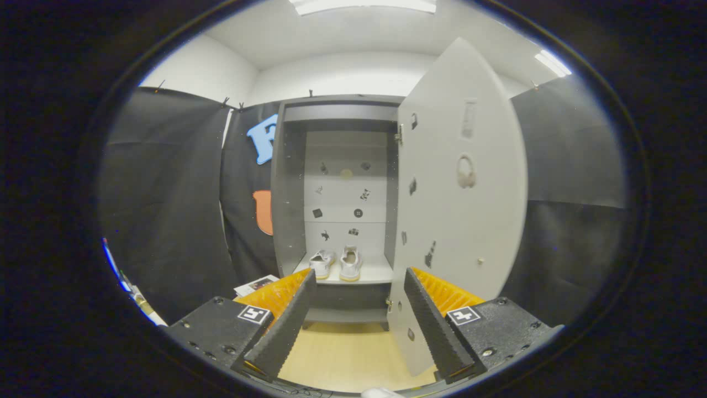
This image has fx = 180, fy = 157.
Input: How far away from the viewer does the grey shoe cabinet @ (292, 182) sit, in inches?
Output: 22.9 in
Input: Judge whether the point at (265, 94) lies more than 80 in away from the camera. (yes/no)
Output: no
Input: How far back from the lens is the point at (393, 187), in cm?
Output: 64.3 cm
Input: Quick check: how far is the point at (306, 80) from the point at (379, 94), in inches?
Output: 25.7 in
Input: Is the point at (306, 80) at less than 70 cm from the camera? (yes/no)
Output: no
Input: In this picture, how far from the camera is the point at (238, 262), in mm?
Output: 936 mm
